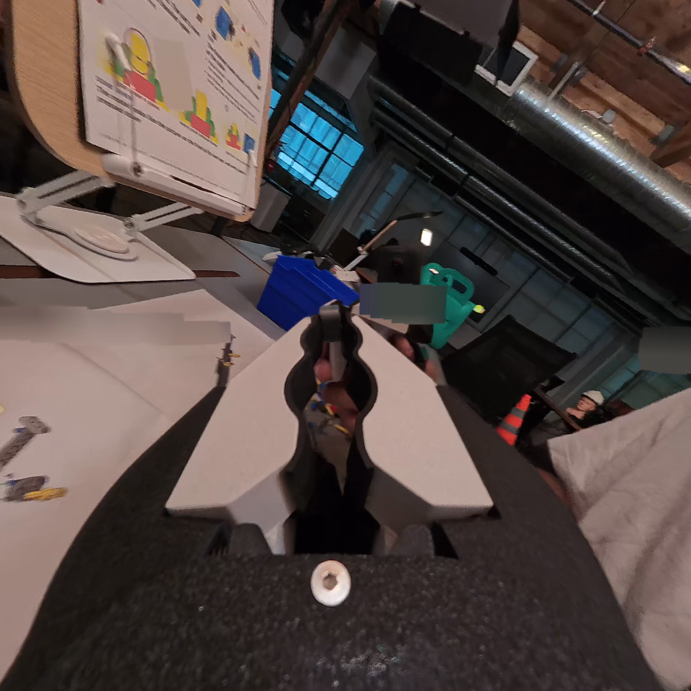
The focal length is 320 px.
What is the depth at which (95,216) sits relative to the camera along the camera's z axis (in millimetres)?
475

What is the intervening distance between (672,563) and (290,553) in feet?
0.946

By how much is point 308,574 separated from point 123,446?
0.217m

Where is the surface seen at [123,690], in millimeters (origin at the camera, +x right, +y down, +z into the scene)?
(-27, 42, 37)

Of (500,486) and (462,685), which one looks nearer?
(462,685)

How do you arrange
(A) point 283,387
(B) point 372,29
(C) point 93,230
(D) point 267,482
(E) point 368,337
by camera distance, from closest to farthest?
(D) point 267,482, (A) point 283,387, (E) point 368,337, (C) point 93,230, (B) point 372,29

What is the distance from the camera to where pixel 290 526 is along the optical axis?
232mm

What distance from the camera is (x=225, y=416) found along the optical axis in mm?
84

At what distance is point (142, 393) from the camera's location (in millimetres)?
257

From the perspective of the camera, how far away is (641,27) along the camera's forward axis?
275.4 cm

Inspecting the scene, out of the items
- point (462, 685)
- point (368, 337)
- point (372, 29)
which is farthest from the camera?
point (372, 29)

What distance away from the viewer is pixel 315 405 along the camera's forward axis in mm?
419

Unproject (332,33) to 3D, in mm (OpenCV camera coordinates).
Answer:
(-178, -3580, 3880)

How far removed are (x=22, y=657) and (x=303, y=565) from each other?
4.1 cm

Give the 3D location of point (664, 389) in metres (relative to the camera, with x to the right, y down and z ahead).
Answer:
(4.868, 0.700, 5.128)

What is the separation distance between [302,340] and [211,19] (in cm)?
44.8

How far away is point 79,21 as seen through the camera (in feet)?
0.794

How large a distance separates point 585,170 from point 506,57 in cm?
343.1

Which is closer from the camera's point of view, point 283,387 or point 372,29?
point 283,387

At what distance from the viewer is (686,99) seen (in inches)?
119.79

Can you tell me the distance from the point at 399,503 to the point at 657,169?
4.274 meters

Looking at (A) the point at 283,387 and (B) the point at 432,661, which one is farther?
(A) the point at 283,387

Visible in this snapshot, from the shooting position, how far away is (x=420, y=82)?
4896mm
